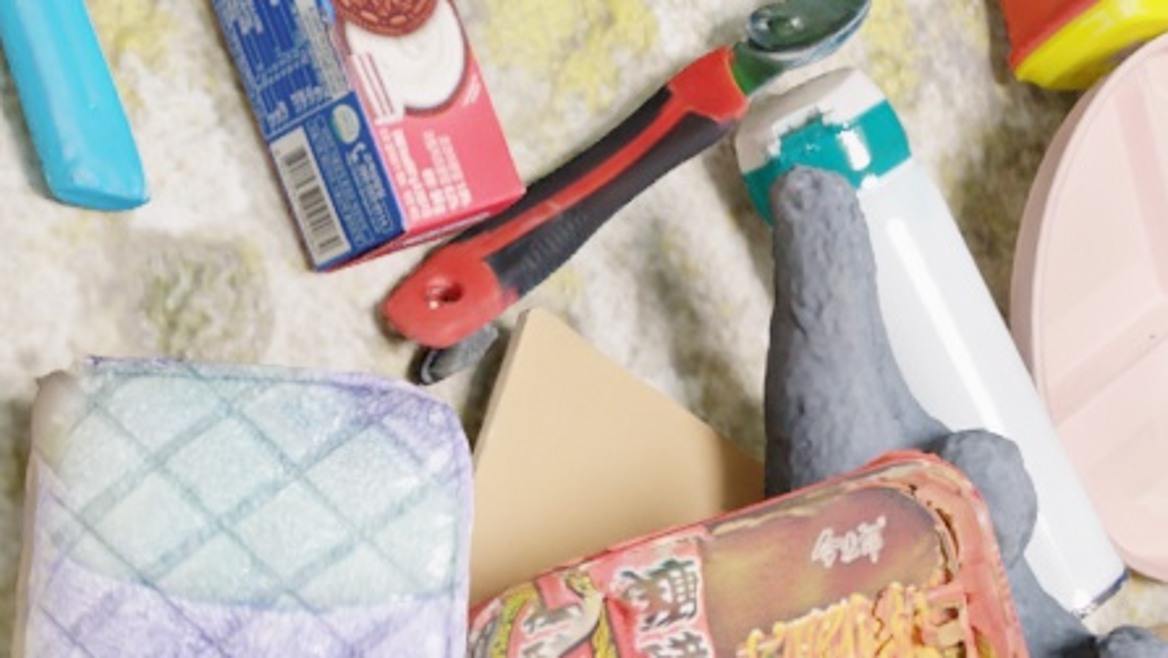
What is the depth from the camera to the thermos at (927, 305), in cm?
91.7
